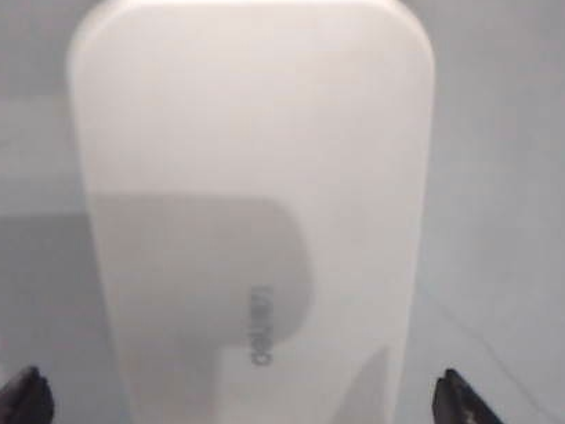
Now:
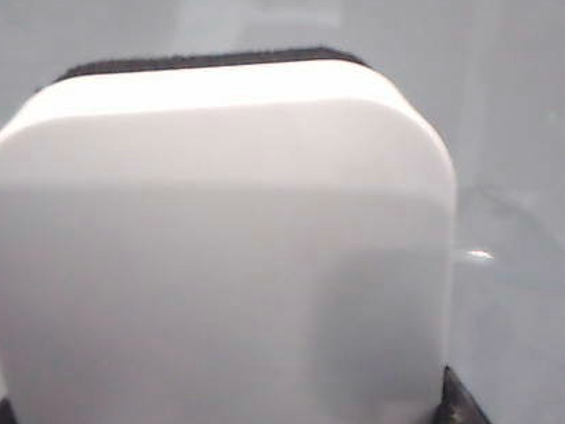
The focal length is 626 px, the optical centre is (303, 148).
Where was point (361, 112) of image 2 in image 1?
moved
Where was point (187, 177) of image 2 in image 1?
moved
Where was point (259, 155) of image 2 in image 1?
moved
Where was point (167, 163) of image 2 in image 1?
moved
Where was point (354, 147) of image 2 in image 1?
moved
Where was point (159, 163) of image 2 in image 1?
moved
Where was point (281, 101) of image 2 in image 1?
moved
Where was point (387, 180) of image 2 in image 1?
moved
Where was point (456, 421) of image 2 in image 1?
on the gripper
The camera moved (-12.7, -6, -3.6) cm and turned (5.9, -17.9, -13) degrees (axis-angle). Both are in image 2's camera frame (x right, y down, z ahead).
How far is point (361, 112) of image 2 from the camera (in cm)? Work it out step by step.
Same point in image 1: it moved, so can't triangulate
Estimated depth: about 7.1 cm
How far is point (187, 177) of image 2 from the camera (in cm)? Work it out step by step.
Same point in image 1: it moved, so can't triangulate
Estimated depth: about 7.1 cm
